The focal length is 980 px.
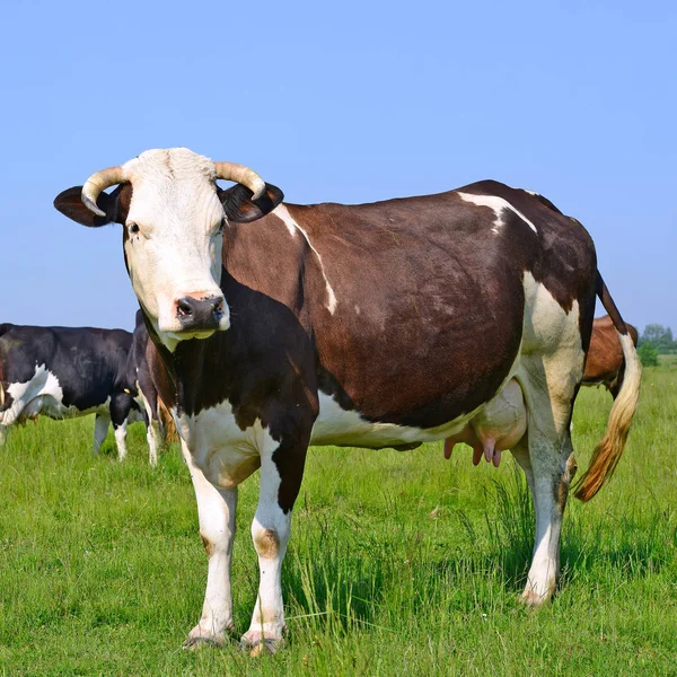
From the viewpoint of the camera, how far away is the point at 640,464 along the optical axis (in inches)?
370

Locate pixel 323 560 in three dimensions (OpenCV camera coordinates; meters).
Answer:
(-0.09, 1.25, 5.53)

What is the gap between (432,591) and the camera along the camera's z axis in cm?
554

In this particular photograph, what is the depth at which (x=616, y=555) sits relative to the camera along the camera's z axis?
6.30 m

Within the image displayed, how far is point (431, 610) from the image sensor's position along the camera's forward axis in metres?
4.97

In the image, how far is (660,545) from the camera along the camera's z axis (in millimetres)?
6402

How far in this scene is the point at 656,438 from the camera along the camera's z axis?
11.1m

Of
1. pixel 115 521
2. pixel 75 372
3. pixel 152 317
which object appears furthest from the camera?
pixel 75 372

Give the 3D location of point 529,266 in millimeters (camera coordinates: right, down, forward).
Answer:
(1223, -458, 6262)

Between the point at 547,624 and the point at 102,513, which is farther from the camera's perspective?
the point at 102,513

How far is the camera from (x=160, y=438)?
1402cm

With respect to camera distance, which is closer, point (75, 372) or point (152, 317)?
point (152, 317)

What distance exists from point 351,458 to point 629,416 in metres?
4.37

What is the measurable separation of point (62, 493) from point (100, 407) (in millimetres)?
7246

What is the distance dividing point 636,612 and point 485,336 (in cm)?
175

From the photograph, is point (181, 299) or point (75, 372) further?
point (75, 372)

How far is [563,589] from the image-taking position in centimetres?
593

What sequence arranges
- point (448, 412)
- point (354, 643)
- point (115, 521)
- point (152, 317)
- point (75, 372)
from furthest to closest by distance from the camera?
point (75, 372) → point (115, 521) → point (448, 412) → point (152, 317) → point (354, 643)

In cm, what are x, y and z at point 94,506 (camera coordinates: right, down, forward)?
(-213, 146, 852)

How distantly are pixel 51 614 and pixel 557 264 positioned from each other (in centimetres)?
381

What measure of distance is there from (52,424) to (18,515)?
6.09 m

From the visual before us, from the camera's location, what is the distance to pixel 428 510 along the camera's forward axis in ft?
28.1

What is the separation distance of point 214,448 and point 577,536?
3.10 meters
